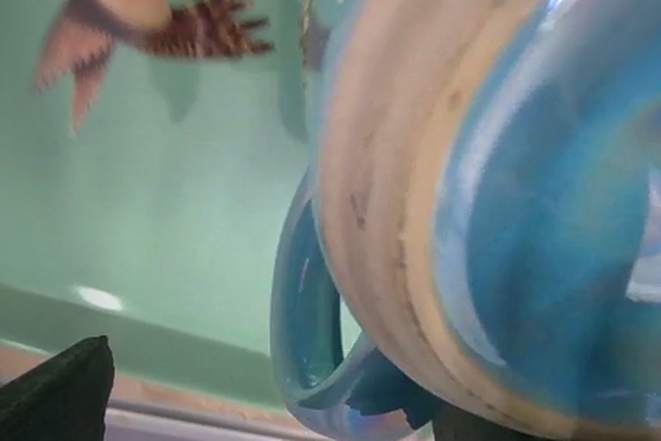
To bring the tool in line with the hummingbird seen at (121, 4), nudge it left.
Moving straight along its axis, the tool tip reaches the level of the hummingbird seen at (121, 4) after 72 mm.
